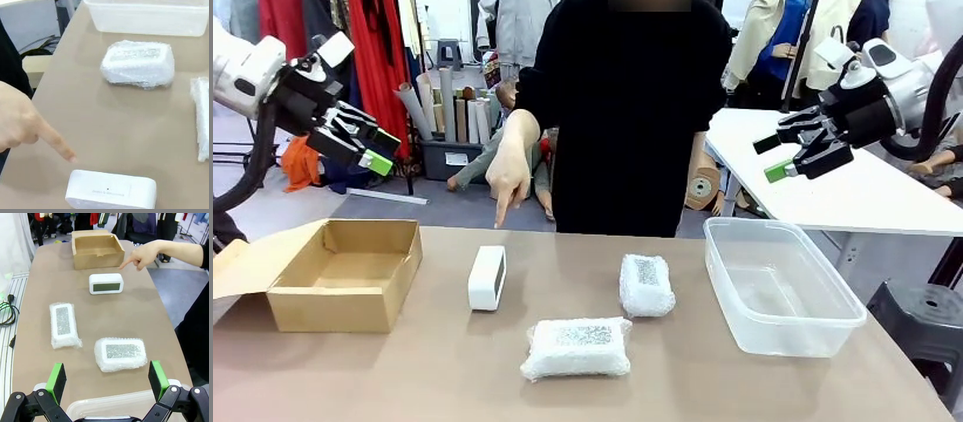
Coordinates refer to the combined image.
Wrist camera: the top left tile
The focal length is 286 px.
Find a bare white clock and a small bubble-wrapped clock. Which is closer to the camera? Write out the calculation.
Bare white clock: at (111, 194), depth ≈ 40.8 cm
Small bubble-wrapped clock: at (137, 64), depth ≈ 56.3 cm
Compare the depths: 40.8 < 56.3
Answer: bare white clock
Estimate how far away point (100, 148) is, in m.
0.54
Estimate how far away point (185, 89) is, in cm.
60.5
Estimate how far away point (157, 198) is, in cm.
47.5
